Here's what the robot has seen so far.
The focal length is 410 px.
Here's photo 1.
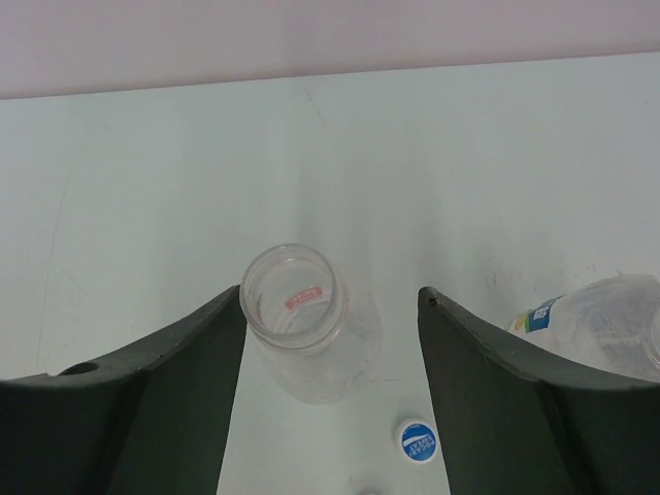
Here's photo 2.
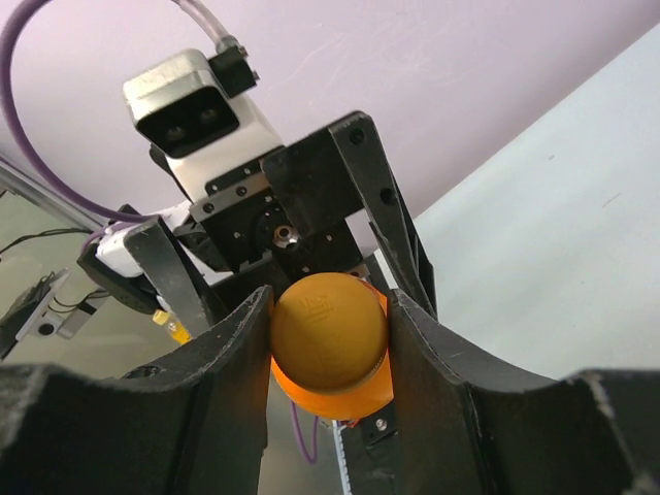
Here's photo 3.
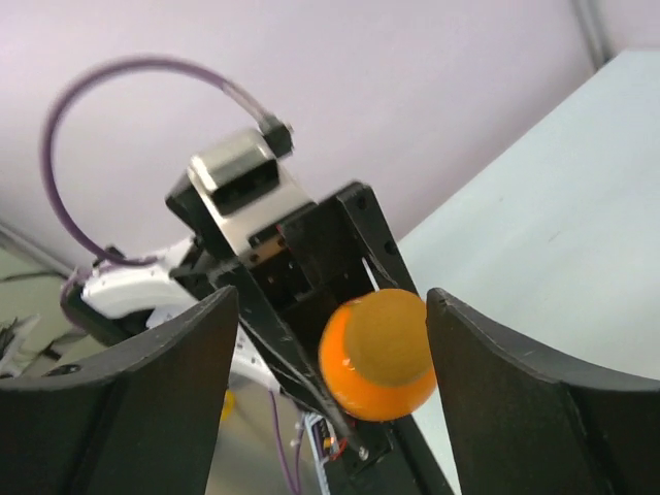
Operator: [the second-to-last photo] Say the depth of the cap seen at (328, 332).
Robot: around 12.7 centimetres
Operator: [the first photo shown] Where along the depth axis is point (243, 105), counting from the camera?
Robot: around 41.4 centimetres
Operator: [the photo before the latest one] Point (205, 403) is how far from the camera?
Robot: around 6.8 centimetres
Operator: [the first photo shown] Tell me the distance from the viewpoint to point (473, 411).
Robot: around 8.9 centimetres
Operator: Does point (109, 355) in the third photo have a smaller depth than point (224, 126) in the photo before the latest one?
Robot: yes
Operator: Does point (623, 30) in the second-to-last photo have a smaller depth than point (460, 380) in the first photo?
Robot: no
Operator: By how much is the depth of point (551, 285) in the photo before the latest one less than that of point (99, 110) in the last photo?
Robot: 13.5 centimetres
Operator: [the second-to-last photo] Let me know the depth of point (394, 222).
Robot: around 20.1 centimetres
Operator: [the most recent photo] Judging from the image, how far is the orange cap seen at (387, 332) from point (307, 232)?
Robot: around 9.5 centimetres
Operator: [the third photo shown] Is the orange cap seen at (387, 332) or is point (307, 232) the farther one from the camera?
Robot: point (307, 232)
